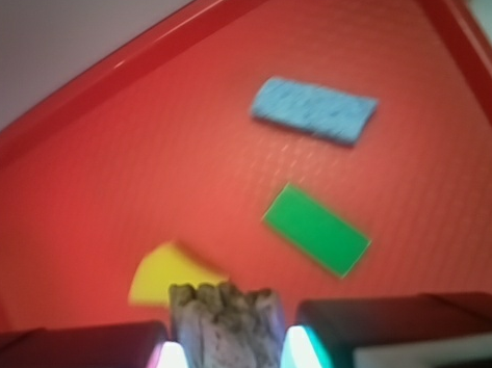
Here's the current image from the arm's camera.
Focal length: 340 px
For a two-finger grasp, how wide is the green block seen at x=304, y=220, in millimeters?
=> Looks like 29 millimeters.
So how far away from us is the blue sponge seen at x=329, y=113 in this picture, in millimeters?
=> About 211 millimeters from the camera.
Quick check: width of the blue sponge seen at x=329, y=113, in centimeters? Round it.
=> The blue sponge seen at x=329, y=113: about 3 centimeters.
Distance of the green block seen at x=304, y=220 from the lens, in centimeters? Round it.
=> Estimated at 22 centimeters.
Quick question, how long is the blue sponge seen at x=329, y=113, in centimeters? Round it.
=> It's 7 centimeters long.
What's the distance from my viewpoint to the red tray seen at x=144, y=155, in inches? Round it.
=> Around 10 inches.
